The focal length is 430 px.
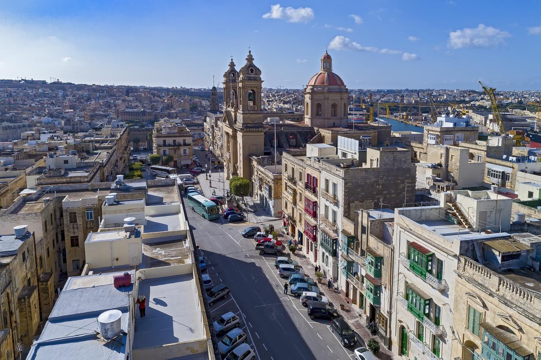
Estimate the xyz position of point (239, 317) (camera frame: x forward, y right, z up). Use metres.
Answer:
(25.92, -1.84, -8.25)

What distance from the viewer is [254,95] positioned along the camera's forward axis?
56.0 meters

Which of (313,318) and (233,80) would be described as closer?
(313,318)

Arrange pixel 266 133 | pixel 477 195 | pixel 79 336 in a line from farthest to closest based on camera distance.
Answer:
pixel 266 133 > pixel 477 195 > pixel 79 336

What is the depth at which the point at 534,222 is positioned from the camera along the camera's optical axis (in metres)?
20.6

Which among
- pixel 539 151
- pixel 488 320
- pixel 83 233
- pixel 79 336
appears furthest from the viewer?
pixel 539 151

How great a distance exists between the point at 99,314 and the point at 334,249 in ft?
60.0

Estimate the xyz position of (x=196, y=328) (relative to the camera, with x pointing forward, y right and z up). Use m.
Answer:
(15.45, -2.64, -5.32)

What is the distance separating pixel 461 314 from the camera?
16688mm

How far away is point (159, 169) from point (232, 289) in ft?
132

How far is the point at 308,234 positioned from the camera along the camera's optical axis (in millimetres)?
34281

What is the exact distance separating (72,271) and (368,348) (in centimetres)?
1756

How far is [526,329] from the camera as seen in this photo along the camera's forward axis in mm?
13586

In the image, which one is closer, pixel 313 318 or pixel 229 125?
pixel 313 318

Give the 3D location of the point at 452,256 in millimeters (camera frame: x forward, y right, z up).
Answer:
(17094, 7234, -3043)

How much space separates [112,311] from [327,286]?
63.2 ft

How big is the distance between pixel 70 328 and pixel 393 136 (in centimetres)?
6015

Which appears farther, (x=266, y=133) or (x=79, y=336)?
(x=266, y=133)

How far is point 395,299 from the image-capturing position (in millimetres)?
21875

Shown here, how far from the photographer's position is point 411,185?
29.8 metres

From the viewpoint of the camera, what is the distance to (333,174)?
29.3m

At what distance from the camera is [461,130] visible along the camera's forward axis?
53.2 meters

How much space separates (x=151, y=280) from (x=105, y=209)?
727 cm
